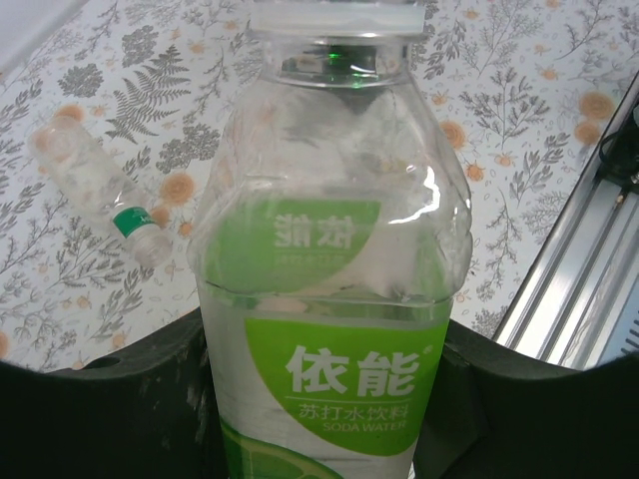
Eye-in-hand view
Find the depth of the spot at pixel 464,62. Tell me briefly. The spot at pixel 464,62 sits about 494 mm away.
How far into the scene is the spot at pixel 156,249, counting from the camera? Tell me briefly. The depth is 405 mm.
Distance of the spot at pixel 403,213 from the lens? Tell me briefly. Somewhere near 72 mm.
depth from camera for the spot at pixel 178,148
Tell me briefly. About 482 mm.
